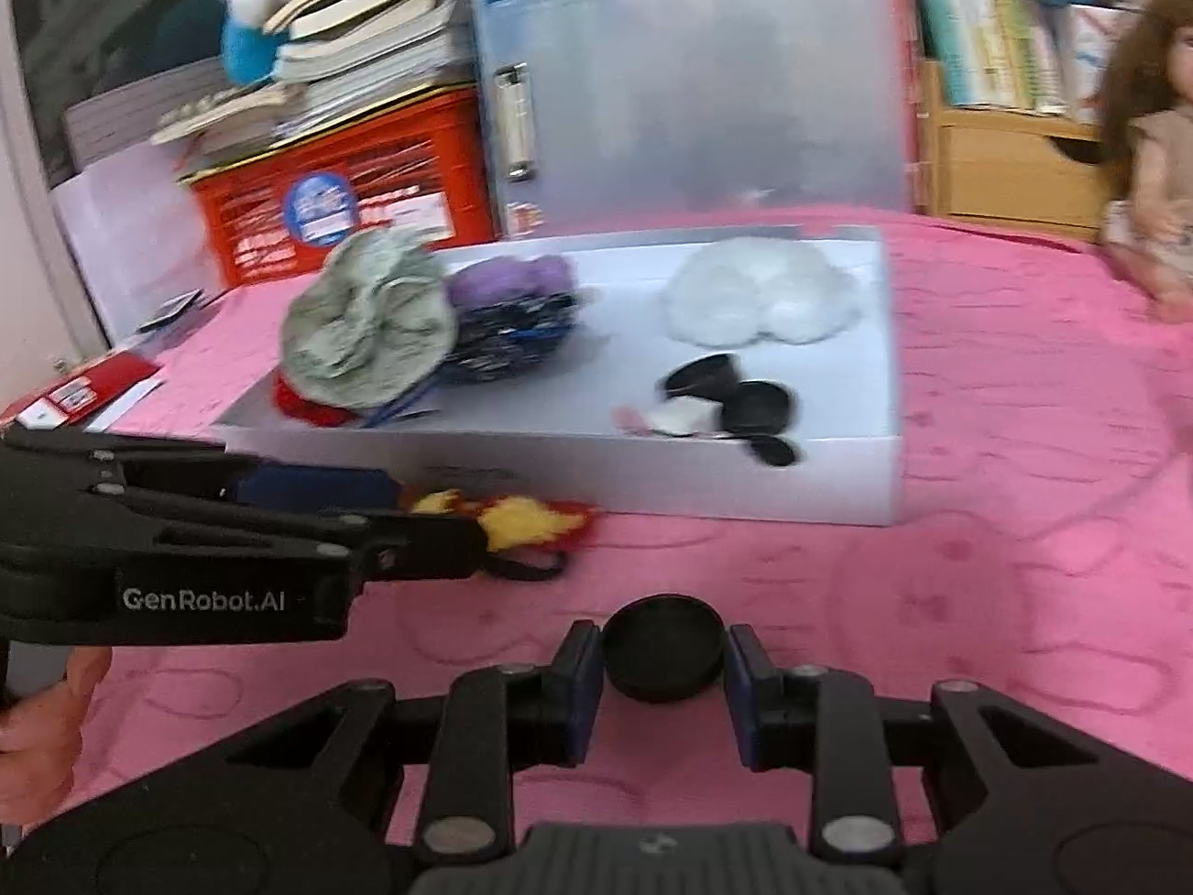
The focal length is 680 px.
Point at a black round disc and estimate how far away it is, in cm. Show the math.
Pixel: (661, 642)
Opposite edges: (662, 594), (662, 702)
Size in pixels = 702 − 594 = 108 px
Actual size ≈ 2.6 cm
Depth = focal length × actual size ÷ size in pixels = 680 × 2.6 ÷ 108 = 16.4 cm
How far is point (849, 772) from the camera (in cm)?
6.9
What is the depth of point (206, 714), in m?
0.180
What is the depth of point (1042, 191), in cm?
42.2
